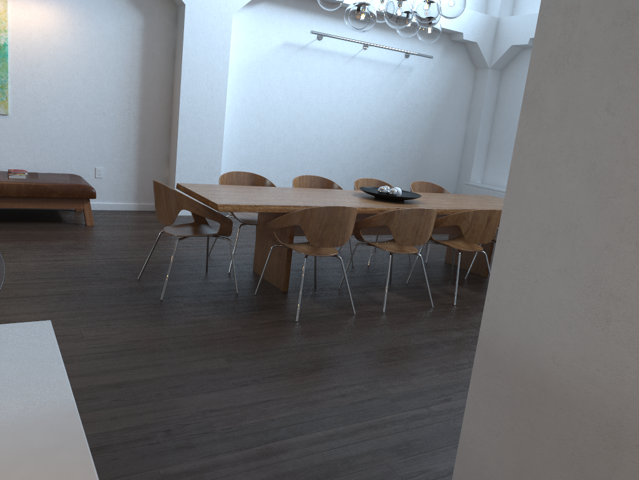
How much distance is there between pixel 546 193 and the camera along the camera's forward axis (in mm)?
1627

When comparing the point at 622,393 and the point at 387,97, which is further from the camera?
the point at 387,97

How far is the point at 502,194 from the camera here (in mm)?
8884

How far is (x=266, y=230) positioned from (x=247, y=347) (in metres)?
1.57

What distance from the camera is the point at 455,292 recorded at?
15.5ft

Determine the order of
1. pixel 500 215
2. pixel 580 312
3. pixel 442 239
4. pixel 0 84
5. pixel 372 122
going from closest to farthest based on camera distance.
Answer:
pixel 580 312 < pixel 500 215 < pixel 0 84 < pixel 442 239 < pixel 372 122

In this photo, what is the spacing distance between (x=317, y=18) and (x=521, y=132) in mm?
6722

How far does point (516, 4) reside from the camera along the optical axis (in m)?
9.14

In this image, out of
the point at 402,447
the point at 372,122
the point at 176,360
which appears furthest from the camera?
the point at 372,122

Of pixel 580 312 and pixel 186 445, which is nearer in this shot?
pixel 580 312

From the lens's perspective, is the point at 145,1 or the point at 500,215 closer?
the point at 500,215

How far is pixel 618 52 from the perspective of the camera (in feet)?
4.72

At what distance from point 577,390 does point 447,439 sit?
1213 millimetres

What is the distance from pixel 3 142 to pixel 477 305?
17.6 feet

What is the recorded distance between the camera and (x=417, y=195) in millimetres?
5302

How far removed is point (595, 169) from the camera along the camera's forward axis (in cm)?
150

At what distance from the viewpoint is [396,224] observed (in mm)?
4266

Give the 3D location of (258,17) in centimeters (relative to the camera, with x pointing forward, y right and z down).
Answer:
(734, -81, -294)

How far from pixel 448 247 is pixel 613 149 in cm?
483

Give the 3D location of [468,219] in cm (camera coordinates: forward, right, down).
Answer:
(465, 125, -17)

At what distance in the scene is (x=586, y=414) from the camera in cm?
153

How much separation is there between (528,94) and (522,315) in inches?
26.5

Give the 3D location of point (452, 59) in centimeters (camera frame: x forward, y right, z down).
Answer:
(919, 220, -299)
